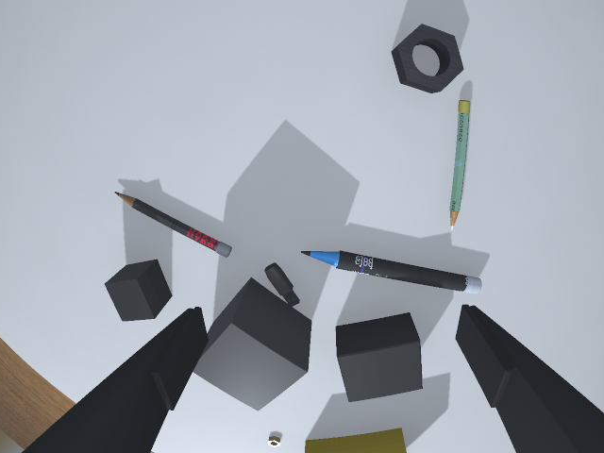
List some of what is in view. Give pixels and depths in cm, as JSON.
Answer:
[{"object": "block", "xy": [379, 357], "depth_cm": 21.7}, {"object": "pencil", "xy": [460, 159], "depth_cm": 19.8}, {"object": "cube", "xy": [256, 346], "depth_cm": 19.5}, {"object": "nut", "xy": [443, 52], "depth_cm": 17.2}, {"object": "marker", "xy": [397, 271], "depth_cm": 22.2}, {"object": "plug", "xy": [281, 283], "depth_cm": 23.5}]

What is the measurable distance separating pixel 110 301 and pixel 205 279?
0.11 metres

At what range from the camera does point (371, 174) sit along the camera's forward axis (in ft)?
0.70

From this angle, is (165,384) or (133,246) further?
(133,246)

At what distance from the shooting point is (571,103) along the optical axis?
180mm

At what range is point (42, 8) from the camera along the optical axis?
0.599ft

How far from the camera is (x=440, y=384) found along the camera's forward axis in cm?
27.3

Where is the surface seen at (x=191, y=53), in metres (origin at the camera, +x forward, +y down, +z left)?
(0.195, -0.119, 0.078)

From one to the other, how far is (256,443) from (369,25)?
42.0cm

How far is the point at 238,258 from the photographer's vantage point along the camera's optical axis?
242 mm

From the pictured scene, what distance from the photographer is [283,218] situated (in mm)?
229

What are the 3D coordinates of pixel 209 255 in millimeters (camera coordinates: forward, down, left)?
(243, 22, 71)

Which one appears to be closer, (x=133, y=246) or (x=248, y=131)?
(x=248, y=131)

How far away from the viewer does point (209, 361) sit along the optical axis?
0.20 m

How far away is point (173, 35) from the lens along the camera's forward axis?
191 millimetres

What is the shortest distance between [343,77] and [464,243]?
0.15m

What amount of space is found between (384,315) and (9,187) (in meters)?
0.38
